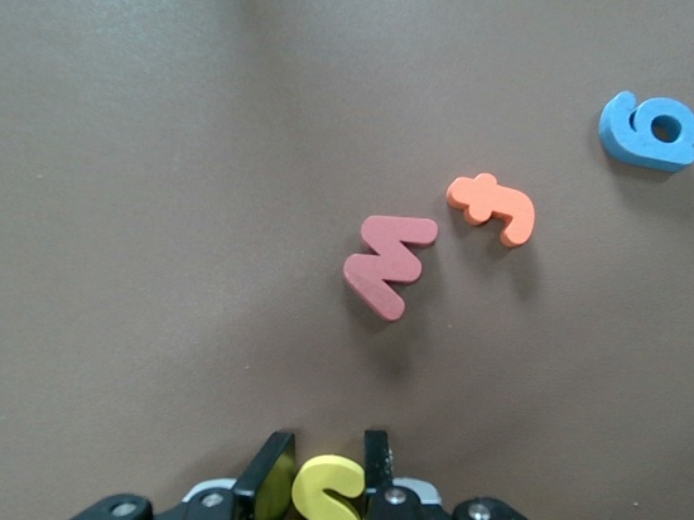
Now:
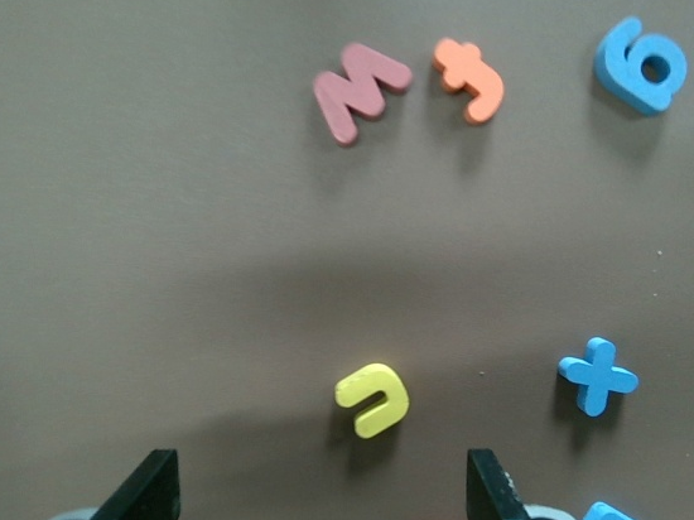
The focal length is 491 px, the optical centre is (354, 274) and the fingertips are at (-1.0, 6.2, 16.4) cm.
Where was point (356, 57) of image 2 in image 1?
[376, 229]
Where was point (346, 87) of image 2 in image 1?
[377, 263]
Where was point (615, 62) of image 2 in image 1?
[625, 136]
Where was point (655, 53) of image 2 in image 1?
[659, 114]
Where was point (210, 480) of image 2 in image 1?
out of view
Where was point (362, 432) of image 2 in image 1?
out of view
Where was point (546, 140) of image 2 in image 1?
[591, 233]
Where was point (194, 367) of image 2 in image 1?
out of view
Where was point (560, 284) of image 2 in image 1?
[671, 371]
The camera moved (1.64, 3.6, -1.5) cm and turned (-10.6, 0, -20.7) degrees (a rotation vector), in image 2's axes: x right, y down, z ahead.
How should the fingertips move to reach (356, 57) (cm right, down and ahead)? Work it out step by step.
In image 1: (376, 229)
Lens distortion: small
With the camera's turn undone = (376, 229) rotated by (10.6, 0, 20.7) degrees = (408, 148)
Shift in y = 148 − 57 = 91 px
Pixels from centre = 148 − 274 = -126 px
Depth = (focal length × move down − pixels from centre × move ahead) / shift = (491 × 3.6 − (-126) × (-1.5)) / 91 = (1767.6 − 189) / 91 = 1578.6 / 91 = 17.3 cm
Right of the camera = (x − centre x) × depth / focal length = (356 − 354) × 17.3 / 491 = 0.1 cm
Down from the camera = (y − centre y) × depth / focal length = (57 − 274) × 17.3 / 491 = -7.6 cm
Offset = (right, down, depth) − fingertips = (0.1, -7.6, 17.3) − (-1.0, 6.2, 16.4) = (1.1, -13.8, 0.9) cm
Between the fingers? no
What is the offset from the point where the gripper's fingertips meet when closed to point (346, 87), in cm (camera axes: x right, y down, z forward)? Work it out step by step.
In image 1: (377, 263)
Lens distortion: small
With the camera's turn undone = (377, 263) rotated by (10.6, 0, 20.7) degrees = (396, 182)
Shift in y = 182 − 87 = 95 px
Pixels from centre = 182 − 274 = -92 px
Depth = (focal length × move down − pixels from centre × move ahead) / shift = (491 × 3.6 − (-92) × (-1.5)) / 95 = (1767.6 − 138) / 95 = 1629.6 / 95 = 17.2 cm
Right of the camera = (x − centre x) × depth / focal length = (346 − 354) × 17.2 / 491 = -0.3 cm
Down from the camera = (y − centre y) × depth / focal length = (87 − 274) × 17.2 / 491 = -6.6 cm
Offset = (right, down, depth) − fingertips = (-0.3, -6.6, 17.2) − (-1.0, 6.2, 16.4) = (0.7, -12.8, 0.8) cm
Between the fingers? no
